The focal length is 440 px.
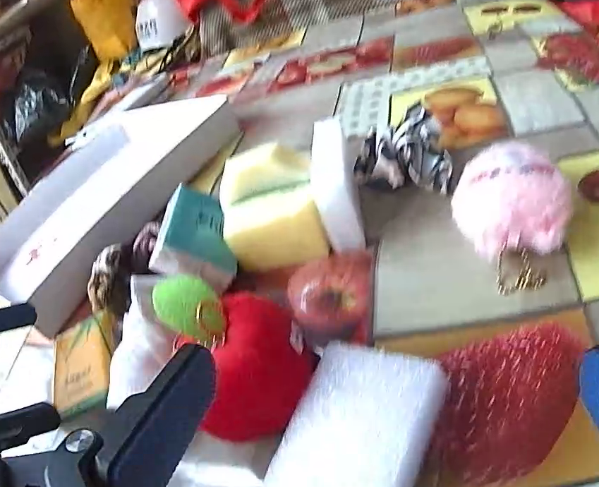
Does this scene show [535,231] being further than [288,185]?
No

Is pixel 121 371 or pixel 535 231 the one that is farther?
pixel 121 371

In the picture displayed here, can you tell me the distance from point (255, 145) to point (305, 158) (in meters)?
0.169

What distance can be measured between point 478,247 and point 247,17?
2.639ft

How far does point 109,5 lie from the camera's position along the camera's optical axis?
0.958 metres

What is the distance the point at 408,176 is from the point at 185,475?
233 millimetres

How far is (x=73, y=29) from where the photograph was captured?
1227 millimetres

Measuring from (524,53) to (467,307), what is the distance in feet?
1.051

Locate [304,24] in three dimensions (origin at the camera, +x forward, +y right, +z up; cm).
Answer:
(82.5, -0.7, 45.1)

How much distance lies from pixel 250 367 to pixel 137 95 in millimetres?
610

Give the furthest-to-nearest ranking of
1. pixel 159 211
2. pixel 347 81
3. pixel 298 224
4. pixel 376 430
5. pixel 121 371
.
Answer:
pixel 347 81 → pixel 159 211 → pixel 298 224 → pixel 121 371 → pixel 376 430

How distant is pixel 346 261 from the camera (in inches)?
9.95

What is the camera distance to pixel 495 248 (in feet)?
0.628

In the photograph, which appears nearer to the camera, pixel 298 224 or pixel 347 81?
pixel 298 224

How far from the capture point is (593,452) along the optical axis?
0.400 ft

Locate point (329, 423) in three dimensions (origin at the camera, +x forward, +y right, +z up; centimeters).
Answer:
(16.2, 0.9, -7.1)

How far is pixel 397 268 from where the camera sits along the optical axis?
234 millimetres

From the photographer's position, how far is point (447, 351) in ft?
0.608

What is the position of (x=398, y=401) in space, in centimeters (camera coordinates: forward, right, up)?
(15.7, 3.6, -6.1)

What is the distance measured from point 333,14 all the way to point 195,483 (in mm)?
840

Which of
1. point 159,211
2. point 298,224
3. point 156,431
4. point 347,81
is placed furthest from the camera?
point 347,81

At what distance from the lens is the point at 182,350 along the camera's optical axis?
0.105 metres

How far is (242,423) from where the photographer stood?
0.572 ft
